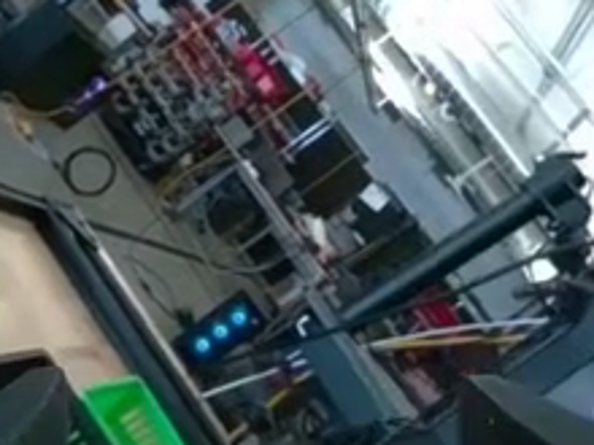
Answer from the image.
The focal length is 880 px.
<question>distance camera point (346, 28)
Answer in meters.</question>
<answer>4.16m or so.</answer>
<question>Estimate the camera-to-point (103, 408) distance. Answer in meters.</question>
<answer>0.51m, roughly.</answer>
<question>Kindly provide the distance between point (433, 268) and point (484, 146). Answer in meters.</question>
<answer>Approximately 3.14m.</answer>
